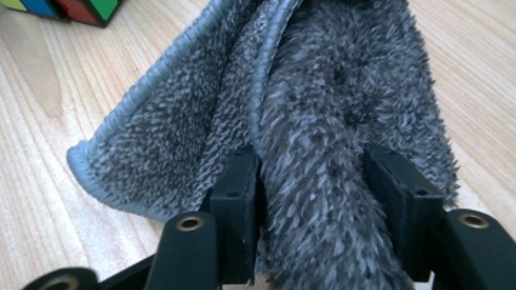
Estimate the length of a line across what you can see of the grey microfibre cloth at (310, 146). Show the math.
Real size ~ 13.0 cm
Opposite edges: (76, 146), (448, 146)
Apparent size = 448 - 76 = 372 px
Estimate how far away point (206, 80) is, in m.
0.112
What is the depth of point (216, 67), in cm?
11.9
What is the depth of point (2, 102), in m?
0.136
